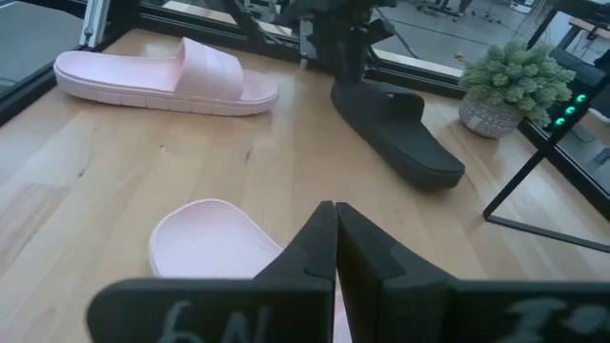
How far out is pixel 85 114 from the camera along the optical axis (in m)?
0.323

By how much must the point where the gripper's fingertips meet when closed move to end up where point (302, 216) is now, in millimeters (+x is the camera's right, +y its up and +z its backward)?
(-10, -25, -182)

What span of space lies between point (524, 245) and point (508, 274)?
0.060 metres

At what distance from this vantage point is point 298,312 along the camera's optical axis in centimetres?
3.5

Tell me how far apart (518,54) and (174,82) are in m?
0.473

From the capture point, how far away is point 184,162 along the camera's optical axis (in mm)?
307

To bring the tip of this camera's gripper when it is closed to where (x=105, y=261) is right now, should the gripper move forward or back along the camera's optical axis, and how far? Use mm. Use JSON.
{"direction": "forward", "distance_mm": 106}

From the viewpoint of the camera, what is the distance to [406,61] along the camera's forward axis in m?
0.643

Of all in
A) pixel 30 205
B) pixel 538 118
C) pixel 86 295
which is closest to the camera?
pixel 86 295

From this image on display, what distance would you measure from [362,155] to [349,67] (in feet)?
0.449

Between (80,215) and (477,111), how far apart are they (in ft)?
1.733

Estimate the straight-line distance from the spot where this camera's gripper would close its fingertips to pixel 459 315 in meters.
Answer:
0.072

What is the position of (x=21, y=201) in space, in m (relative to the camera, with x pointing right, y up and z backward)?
(-0.213, -0.024, -0.235)

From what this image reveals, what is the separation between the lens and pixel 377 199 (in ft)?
1.102

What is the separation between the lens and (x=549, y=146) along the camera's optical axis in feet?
0.961

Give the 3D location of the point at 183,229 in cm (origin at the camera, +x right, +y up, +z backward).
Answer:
(-8.2, -4.1, -21.5)

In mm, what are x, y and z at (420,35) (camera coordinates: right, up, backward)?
(1348, 1517, -3511)

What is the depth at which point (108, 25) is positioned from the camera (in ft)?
1.461

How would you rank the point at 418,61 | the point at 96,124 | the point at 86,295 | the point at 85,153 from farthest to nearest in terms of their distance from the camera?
the point at 418,61 → the point at 96,124 → the point at 85,153 → the point at 86,295

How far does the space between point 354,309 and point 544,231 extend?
39.4 cm

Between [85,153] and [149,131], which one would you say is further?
[149,131]

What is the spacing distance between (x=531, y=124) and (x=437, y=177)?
0.335 metres

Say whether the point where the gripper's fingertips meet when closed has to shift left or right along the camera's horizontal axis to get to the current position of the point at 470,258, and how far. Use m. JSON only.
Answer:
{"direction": "right", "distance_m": 0.153}

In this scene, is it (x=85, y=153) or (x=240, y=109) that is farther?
(x=240, y=109)

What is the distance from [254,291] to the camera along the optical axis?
3.5cm

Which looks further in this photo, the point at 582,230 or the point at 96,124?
the point at 582,230

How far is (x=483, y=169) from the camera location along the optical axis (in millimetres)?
437
